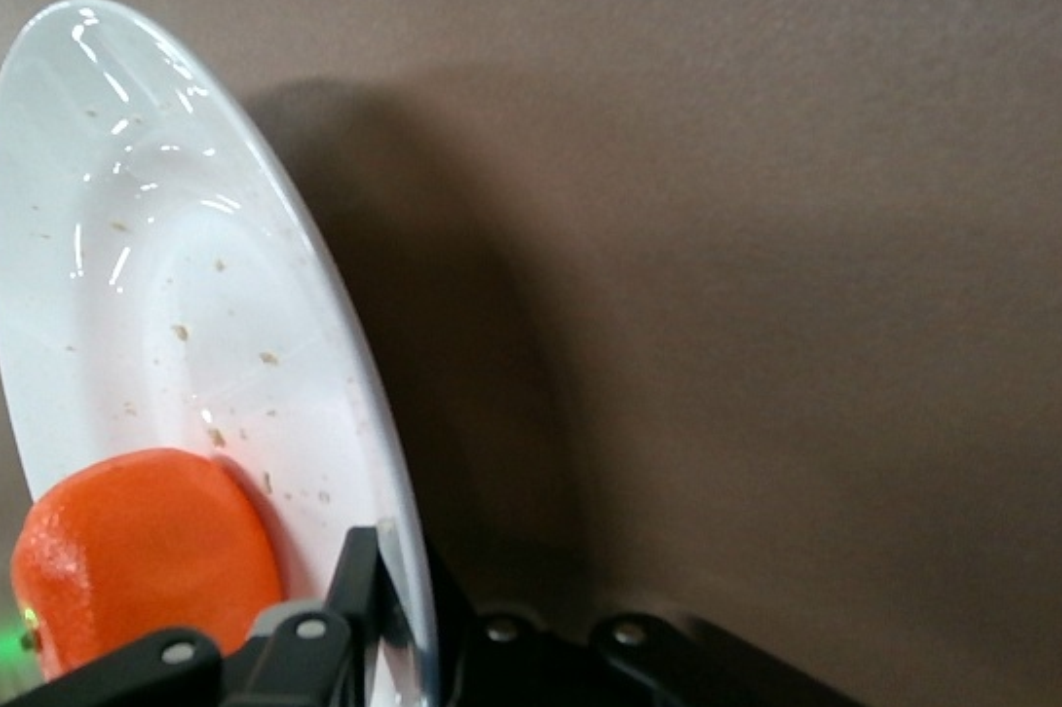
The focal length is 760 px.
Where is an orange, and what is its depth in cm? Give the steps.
Pixel: (143, 563)
Endpoints: (13, 577), (271, 538)
Size in the image = sqrt((271 - 13)**2 + (577 - 538)**2) = 261 px
True size ~ 6.4 cm
Distance = focal length * true size / size in the image = 760 * 6.4 / 261 = 18.6 cm
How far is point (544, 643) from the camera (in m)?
0.11
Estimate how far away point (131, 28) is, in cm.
17.1
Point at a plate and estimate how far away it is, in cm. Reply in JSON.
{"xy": [154, 281], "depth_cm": 23.0}
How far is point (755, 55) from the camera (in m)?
0.11
